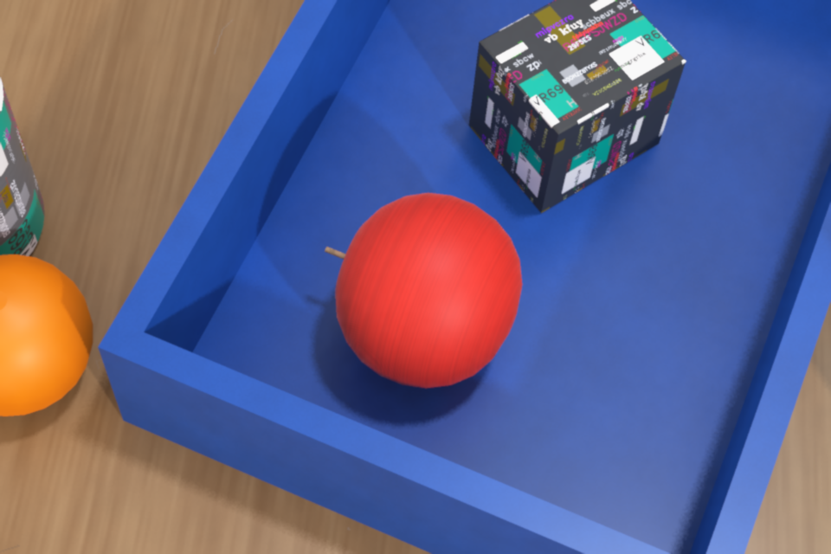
### What's the depth to the box at (x=572, y=94)? In cm, please.
~66.5 cm

### Point (x=653, y=6) and point (x=513, y=509): which one is nearer to the camera?
point (x=513, y=509)

### Work out how far point (x=129, y=396) is from the camera's viewpoint. In cm, please.
~63.1 cm

